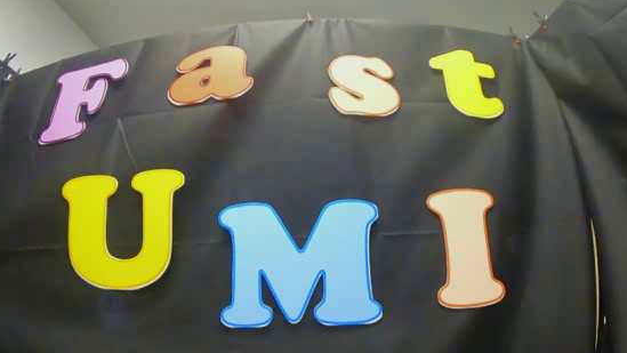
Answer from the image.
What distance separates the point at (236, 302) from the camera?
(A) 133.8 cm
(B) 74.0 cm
(B)
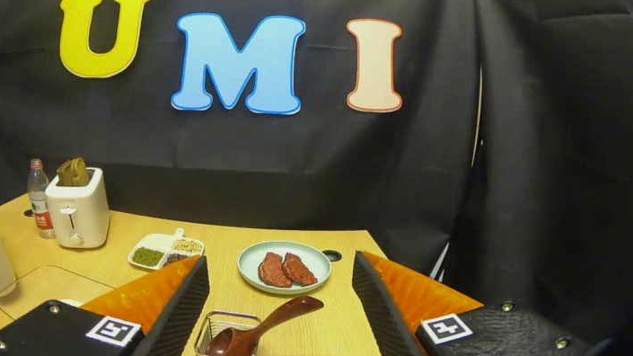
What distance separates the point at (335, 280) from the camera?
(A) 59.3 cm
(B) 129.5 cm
(A)
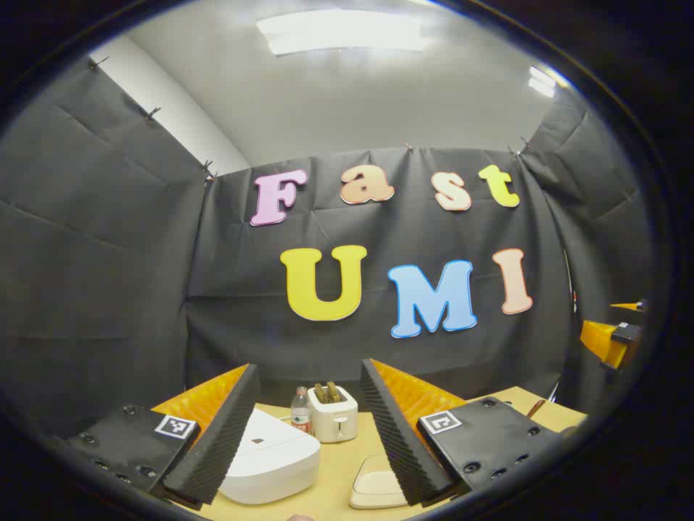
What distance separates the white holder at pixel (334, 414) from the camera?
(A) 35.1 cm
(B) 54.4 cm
(B)
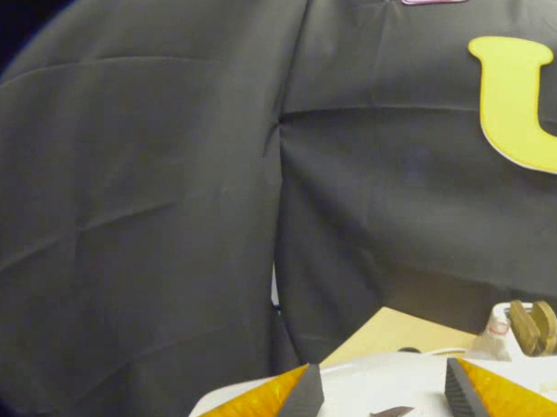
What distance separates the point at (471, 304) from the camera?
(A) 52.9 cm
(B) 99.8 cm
(A)
